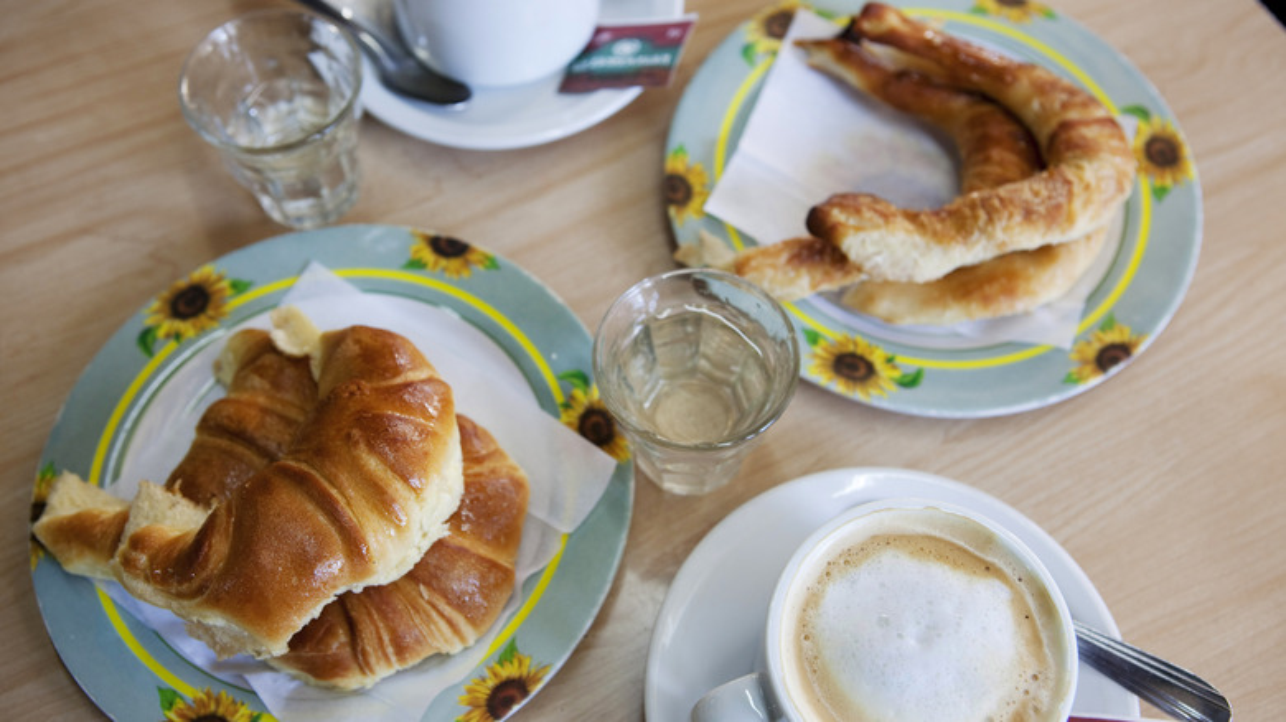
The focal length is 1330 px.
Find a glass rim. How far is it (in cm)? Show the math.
Location: (741, 429)
Opposite edges: (591, 353), (798, 375)
Apparent size = √((798 - 591)² + (375 - 353)²) = 208 px
Physical size ≈ 6.5 cm
Distance = focal length · physical size / apparent size = 1330 · 6.5 / 208 = 41.6 cm
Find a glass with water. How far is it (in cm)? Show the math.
Location: (694, 373)
Opposite edges: (680, 493), (708, 269)
Apparent size = √((708 - 680)² + (493 - 269)²) = 226 px
Physical size ≈ 7.7 cm
Distance = focal length · physical size / apparent size = 1330 · 7.7 / 226 = 45.3 cm
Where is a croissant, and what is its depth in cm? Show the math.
Location: (309, 505)
Opposite edges: (177, 614), (450, 393)
Apparent size = √((450 - 177)² + (614 - 393)²) = 351 px
Physical size ≈ 10.4 cm
Distance = focal length · physical size / apparent size = 1330 · 10.4 / 351 = 39.4 cm
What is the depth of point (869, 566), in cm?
38.8
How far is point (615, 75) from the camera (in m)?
0.53
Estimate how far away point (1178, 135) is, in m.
0.52
